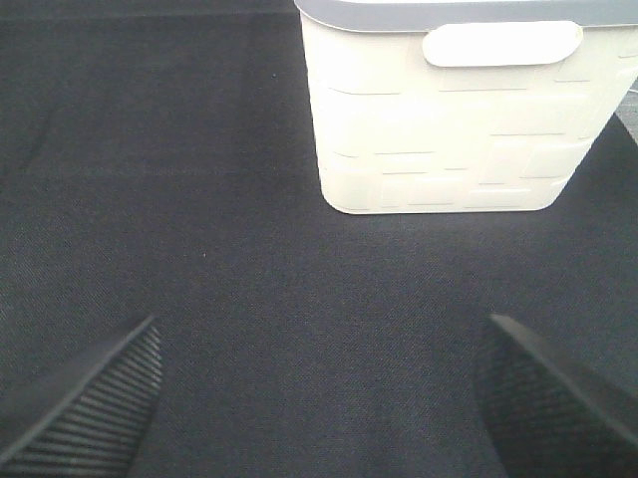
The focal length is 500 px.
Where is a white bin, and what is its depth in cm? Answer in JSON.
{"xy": [455, 105], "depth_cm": 34.1}
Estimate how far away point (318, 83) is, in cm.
34.3
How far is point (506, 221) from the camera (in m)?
0.457
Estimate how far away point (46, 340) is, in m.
0.384
